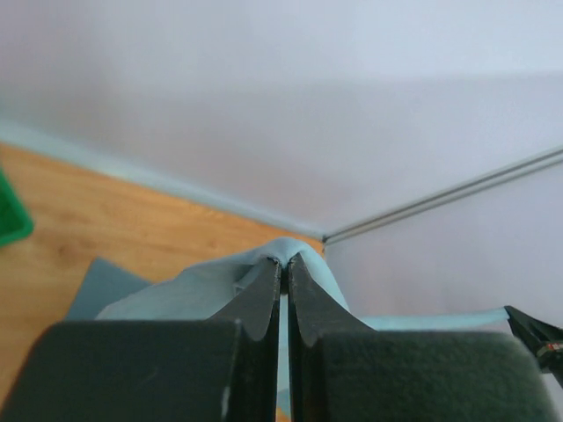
Which is the far one, point (10, 145) or point (480, 278)? Looks like point (480, 278).
How much deeper does point (433, 304) sit in the image than point (196, 256) (centimetres)? Estimated 12.0 cm.
Find the depth of point (434, 98). Report lengths in centimetres. 56.6 cm from the camera.
Looking at this photo, is point (314, 298) or point (439, 223) farther from where the picture was taken? Point (439, 223) is further.
Kindly provide the distance between point (196, 256) and point (314, 298). Report lengths in centimetres. Straight line: 66.2 cm.
How far do you reckon point (10, 145) is from point (480, 278) (centimetres)? Close to 95.8 cm.
